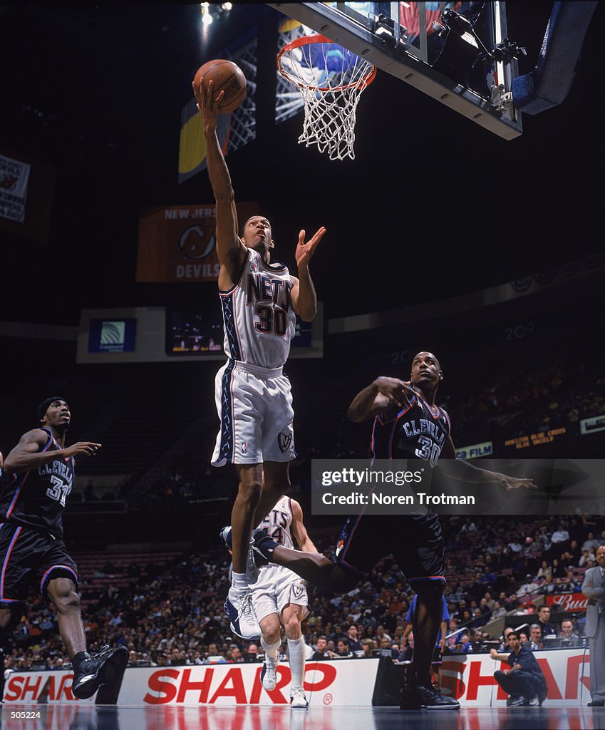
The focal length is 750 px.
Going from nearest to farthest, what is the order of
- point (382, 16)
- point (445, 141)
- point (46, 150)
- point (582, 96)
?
point (382, 16), point (582, 96), point (445, 141), point (46, 150)

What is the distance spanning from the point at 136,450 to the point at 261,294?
21.2 meters

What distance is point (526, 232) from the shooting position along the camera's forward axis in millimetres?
18516

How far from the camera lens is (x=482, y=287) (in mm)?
20984

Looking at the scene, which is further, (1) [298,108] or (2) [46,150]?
(2) [46,150]

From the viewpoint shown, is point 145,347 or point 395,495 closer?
point 395,495

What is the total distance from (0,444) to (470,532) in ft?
54.5

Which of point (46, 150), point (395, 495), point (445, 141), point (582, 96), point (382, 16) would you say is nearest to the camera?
point (395, 495)

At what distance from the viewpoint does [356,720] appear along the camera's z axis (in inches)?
152

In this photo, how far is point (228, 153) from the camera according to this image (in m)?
17.4

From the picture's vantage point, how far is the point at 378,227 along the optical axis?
65.7ft

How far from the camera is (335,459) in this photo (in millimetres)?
21062

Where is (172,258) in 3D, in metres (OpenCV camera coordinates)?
(-3.31, -2.71, 19.02)

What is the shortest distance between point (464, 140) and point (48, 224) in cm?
973

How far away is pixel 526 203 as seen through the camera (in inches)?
693

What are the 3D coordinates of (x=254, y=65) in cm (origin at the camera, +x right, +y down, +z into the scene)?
(-108, -665, 1664)

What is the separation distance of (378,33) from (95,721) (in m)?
5.00

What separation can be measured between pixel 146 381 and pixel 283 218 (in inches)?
337

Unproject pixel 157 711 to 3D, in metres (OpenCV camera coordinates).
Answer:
(-1.20, 2.86, 6.18)

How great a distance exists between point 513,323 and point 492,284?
6.70ft

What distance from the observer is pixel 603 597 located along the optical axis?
7242 millimetres

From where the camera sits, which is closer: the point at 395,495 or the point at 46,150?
the point at 395,495

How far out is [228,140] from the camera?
16.1 meters
